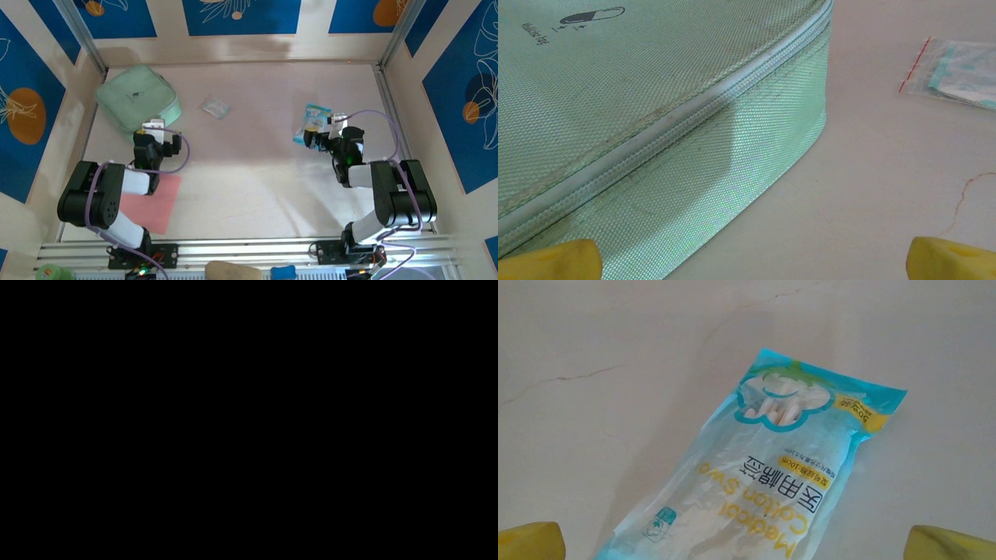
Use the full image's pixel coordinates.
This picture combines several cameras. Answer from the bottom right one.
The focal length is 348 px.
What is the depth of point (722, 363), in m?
0.251
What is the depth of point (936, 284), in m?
0.278
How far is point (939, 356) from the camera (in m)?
0.227
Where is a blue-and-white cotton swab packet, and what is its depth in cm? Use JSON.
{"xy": [758, 506], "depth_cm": 16.3}
